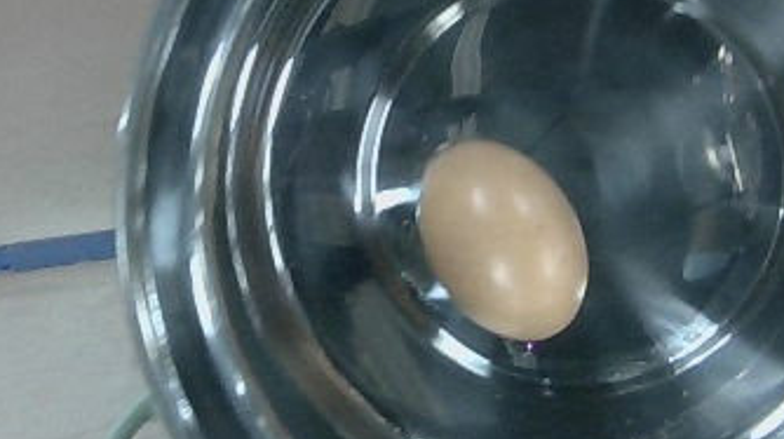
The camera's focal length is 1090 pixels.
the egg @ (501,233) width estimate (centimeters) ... 4.5
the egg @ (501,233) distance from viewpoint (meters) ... 0.314
